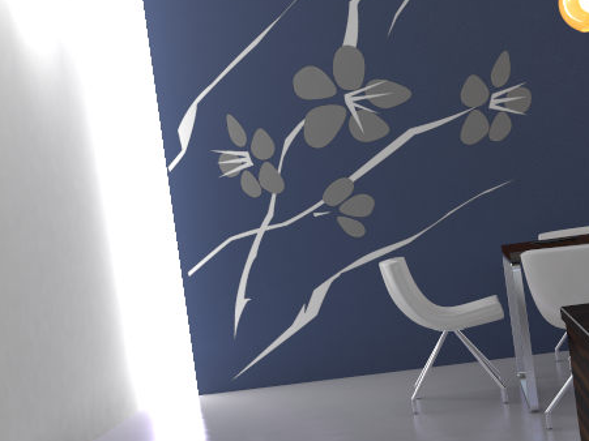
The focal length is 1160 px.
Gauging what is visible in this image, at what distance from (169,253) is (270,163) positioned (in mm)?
1037

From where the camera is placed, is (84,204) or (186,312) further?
(186,312)

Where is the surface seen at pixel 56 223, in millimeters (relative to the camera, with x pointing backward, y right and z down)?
(-6492, -1320, 20)

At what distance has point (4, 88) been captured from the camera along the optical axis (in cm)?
602

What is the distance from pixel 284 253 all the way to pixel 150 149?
4.14 feet

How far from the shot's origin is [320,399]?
22.7 ft

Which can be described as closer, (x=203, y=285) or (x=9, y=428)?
(x=9, y=428)

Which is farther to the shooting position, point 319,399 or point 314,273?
point 314,273

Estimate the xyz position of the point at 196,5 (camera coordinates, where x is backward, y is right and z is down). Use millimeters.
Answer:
(-7851, -654, -1438)

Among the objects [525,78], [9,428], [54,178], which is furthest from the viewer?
[525,78]

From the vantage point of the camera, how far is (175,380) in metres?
8.21

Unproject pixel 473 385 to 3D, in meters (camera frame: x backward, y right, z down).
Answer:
(-6.63, 1.03, 0.96)

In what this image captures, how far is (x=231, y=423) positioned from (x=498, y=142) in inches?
102

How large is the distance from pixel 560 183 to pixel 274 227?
1.91 m

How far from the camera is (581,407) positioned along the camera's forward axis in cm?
174

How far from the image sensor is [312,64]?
7.74 meters

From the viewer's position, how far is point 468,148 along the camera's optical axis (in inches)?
299

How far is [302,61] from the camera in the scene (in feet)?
25.4

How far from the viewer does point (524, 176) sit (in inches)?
298

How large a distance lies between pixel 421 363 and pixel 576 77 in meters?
2.13

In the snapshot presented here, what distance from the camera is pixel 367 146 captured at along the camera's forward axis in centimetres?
770

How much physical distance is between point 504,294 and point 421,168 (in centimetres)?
99

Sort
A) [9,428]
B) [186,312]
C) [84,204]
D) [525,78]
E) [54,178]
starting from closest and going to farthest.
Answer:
[9,428] → [54,178] → [84,204] → [525,78] → [186,312]
